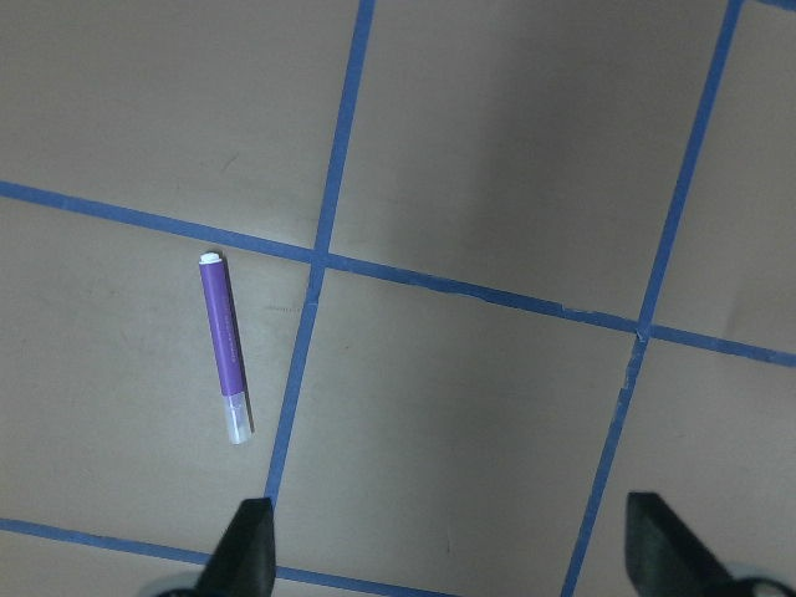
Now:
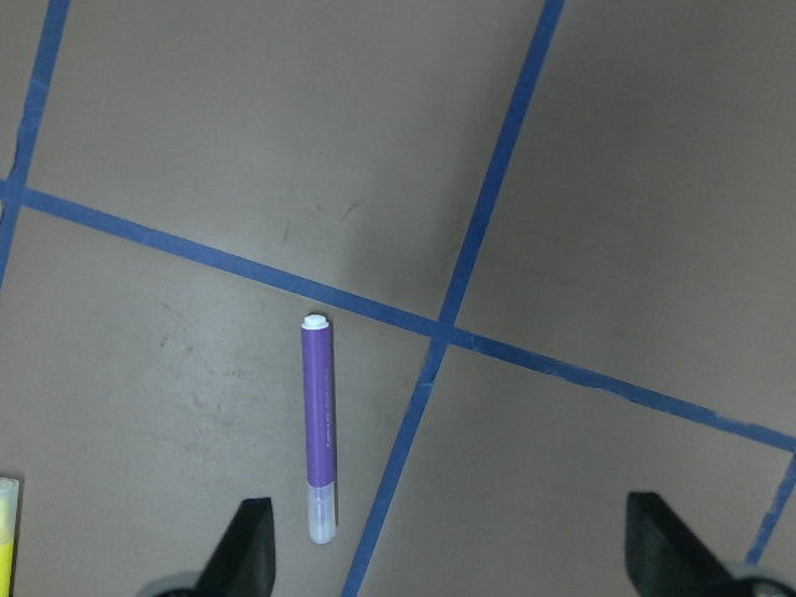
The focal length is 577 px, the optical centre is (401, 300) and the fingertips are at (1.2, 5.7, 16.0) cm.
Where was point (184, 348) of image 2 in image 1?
[108, 293]
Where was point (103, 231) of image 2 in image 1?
[30, 202]
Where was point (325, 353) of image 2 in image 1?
[221, 283]
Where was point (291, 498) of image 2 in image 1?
[211, 408]
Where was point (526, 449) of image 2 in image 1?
[405, 351]
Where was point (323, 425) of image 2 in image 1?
[227, 345]
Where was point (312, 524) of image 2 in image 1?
[230, 428]
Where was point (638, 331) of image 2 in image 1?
[485, 242]
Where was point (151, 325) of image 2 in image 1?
[78, 276]
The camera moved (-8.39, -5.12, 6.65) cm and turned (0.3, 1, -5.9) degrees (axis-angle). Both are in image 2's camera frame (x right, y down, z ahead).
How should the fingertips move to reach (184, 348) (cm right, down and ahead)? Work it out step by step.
In image 1: (108, 293)
Lens distortion: small
Without the rotation = (108, 293) rotated by (-0.3, -1, 5.9) degrees = (97, 265)
Disparity in x = 97 - 184 = -87 px
Pixels from centre = 97 - 401 = -304 px
Depth = (focal length * move right - pixels from centre * move ahead) / disparity = (577 * (-8.39) - (-304) * 6.65) / (-87) = (-4841.03 - (-2021.6)) / (-87) = -2819.43 / (-87) = 32.4 cm
Right of the camera = (x - centre x) * depth / focal length = (184 - 401) * 32.4 / 577 = -12.2 cm
Down from the camera = (y - centre y) * depth / focal length = (348 - 300) * 32.4 / 577 = 2.7 cm
Offset = (right, down, depth) - fingertips = (-12.2, 2.7, 32.4) - (1.2, 5.7, 16.0) = (-13.4, -3.0, 16.4) cm
Is that point where the fingertips would close? no
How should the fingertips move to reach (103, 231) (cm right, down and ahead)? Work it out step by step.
In image 1: (30, 202)
Lens distortion: small
Without the rotation = (30, 202) rotated by (-0.3, -1, 5.9) degrees = (28, 166)
Disparity in x = 28 - 103 = -75 px
Pixels from centre = 28 - 401 = -373 px
Depth = (focal length * move right - pixels from centre * move ahead) / disparity = (577 * (-8.39) - (-373) * 6.65) / (-75) = (-4841.03 - (-2480.45)) / (-75) = -2360.58 / (-75) = 31.5 cm
Right of the camera = (x - centre x) * depth / focal length = (103 - 401) * 31.5 / 577 = -16.3 cm
Down from the camera = (y - centre y) * depth / focal length = (231 - 300) * 31.5 / 577 = -3.8 cm
Offset = (right, down, depth) - fingertips = (-16.3, -3.8, 31.5) - (1.2, 5.7, 16.0) = (-17.5, -9.5, 15.5) cm
Is that point where the fingertips would close? no
